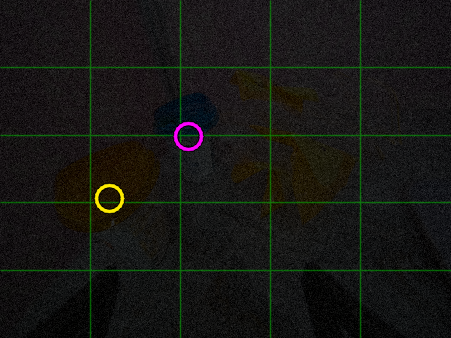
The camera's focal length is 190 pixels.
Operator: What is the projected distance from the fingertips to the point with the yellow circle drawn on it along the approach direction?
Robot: About 2.3in
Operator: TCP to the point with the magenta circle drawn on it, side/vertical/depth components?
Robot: 1.2in left, then 0.3in up, then 6.9in forward
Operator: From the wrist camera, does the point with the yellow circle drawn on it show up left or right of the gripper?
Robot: Left
